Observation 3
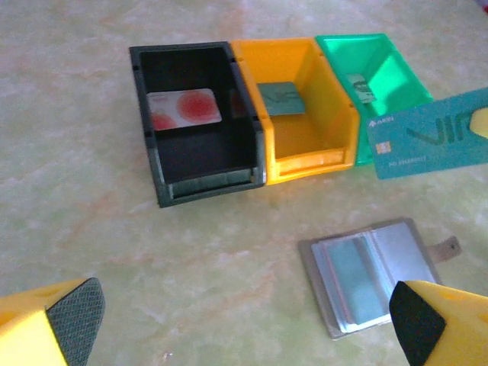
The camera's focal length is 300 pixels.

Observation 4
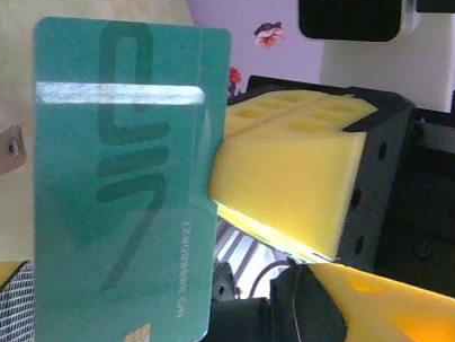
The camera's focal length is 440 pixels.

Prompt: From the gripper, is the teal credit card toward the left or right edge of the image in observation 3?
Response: right

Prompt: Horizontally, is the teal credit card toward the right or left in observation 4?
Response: left

